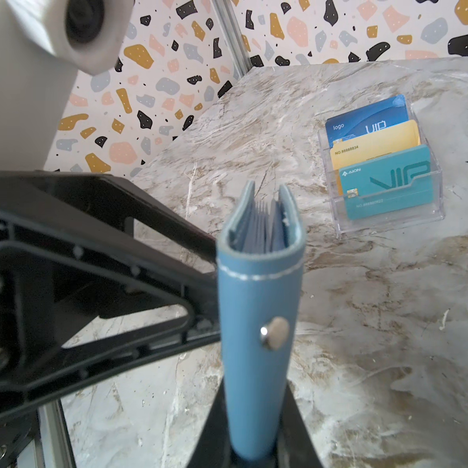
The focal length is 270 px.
| width of the teal card in scene | 55 mm |
| the teal card range from camera | 277 mm |
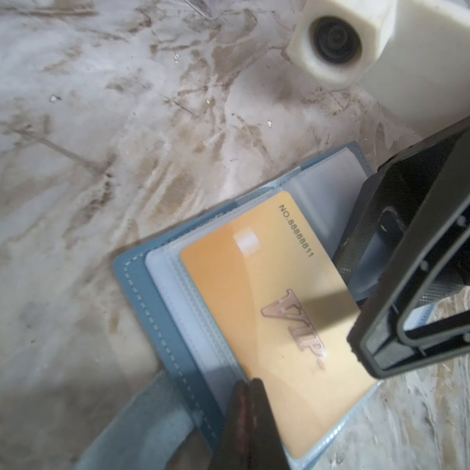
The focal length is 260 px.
| width of the yellow card in scene | 53 mm |
| the yellow card range from camera | 105 mm |
